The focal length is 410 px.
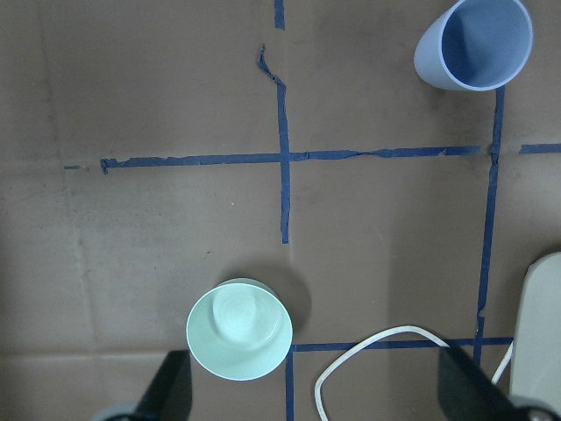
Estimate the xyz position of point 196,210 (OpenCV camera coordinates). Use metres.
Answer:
(-0.103, 0.003, 0.467)

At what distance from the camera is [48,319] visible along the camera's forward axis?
19.60 inches

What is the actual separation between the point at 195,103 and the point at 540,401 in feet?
1.82

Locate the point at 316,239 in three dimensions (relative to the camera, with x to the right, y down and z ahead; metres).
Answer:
(0.035, 0.038, 0.475)

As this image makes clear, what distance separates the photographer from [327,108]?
442 mm

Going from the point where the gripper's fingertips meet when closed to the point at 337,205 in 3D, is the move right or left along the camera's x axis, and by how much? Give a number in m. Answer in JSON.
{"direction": "right", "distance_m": 0.048}

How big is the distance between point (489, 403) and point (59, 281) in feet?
1.64

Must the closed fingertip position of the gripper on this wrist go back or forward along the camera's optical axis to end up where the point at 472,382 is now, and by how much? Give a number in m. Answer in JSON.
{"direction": "back", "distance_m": 0.040}

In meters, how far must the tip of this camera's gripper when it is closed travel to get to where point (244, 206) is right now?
0.32

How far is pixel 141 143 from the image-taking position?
0.45 m

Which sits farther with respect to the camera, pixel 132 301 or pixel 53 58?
pixel 132 301

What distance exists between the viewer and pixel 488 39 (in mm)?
387

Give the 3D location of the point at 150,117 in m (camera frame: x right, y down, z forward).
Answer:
(-0.148, -0.098, 0.444)

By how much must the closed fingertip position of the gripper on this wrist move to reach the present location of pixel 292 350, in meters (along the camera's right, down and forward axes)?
(-0.003, 0.118, 0.346)

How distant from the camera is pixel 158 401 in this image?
11.1 centimetres

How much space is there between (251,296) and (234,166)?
15.6 centimetres

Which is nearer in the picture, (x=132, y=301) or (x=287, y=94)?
(x=287, y=94)

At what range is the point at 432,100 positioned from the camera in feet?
1.45

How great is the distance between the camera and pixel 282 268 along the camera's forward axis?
1.585 feet

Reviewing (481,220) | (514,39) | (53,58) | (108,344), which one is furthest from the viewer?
(108,344)

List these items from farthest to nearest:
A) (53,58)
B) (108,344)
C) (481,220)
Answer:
1. (108,344)
2. (481,220)
3. (53,58)

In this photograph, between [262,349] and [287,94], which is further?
[262,349]

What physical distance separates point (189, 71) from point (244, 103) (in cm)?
6.6

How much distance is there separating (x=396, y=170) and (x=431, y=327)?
0.664 feet

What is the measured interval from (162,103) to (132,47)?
0.210ft

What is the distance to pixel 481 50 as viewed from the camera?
0.40m

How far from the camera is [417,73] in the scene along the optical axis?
43.2cm
